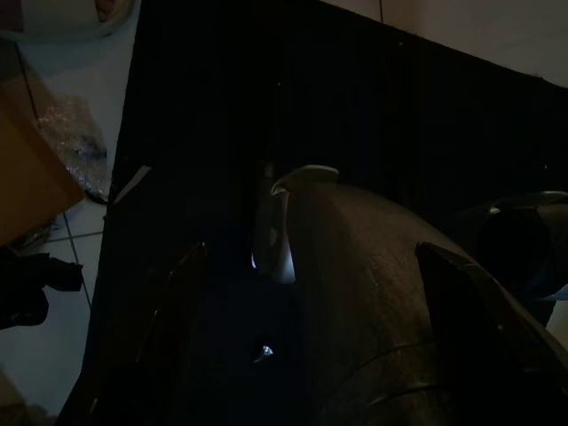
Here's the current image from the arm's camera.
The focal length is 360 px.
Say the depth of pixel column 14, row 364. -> ~63.3 cm
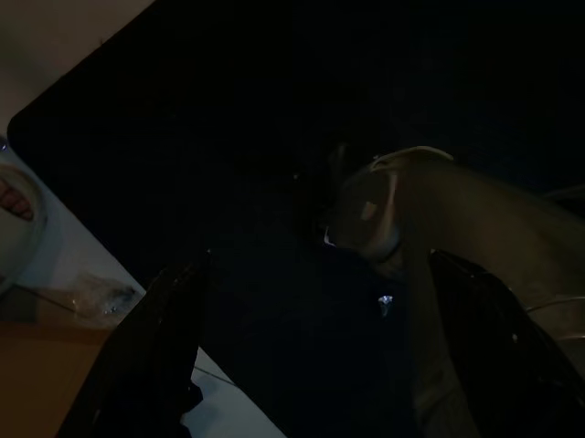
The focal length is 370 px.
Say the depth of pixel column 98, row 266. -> ~65.0 cm
